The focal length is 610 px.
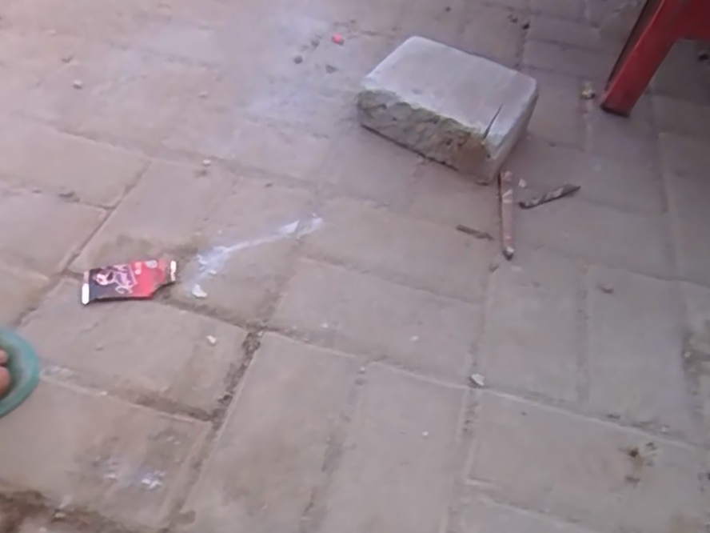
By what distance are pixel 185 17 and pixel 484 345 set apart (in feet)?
2.430

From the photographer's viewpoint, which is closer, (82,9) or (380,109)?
(380,109)

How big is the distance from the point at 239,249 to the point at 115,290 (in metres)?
0.131

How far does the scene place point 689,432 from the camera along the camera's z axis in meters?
0.542

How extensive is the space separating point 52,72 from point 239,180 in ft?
1.073

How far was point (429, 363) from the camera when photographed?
57.3 centimetres

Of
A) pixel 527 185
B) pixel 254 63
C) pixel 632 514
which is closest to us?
pixel 632 514

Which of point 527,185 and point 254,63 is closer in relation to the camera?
point 527,185

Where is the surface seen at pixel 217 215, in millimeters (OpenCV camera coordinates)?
(-154, -57, 678)

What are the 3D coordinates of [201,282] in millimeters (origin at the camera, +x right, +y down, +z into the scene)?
(-155, 17, 613)

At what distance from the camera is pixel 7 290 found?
58.1 cm

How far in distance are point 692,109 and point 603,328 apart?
470mm

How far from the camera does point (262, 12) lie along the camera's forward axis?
3.324 ft

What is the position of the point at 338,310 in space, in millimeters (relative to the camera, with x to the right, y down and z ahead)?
(-16, 44, 603)

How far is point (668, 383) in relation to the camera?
570 mm

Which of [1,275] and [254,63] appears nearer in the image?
[1,275]

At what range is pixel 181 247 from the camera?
0.641m

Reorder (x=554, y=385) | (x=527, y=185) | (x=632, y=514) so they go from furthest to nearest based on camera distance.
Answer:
(x=527, y=185) > (x=554, y=385) > (x=632, y=514)

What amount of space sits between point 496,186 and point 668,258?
0.690 feet

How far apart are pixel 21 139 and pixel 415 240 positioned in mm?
486

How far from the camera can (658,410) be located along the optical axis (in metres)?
0.550

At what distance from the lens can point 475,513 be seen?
0.483m

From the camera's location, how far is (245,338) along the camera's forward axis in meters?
0.576
